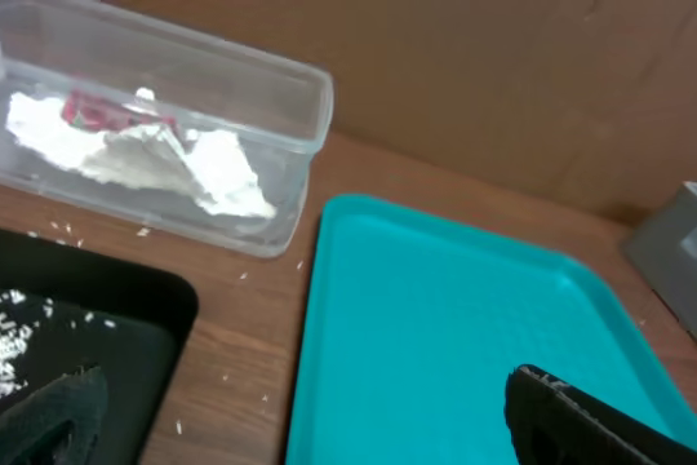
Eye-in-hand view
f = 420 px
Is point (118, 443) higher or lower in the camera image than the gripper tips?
Lower.

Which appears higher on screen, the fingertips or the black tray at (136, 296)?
The black tray at (136, 296).

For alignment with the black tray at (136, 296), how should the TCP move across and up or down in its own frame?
Left by 0.105 m, then down by 0.075 m.

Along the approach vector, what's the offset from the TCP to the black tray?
0.141 m.

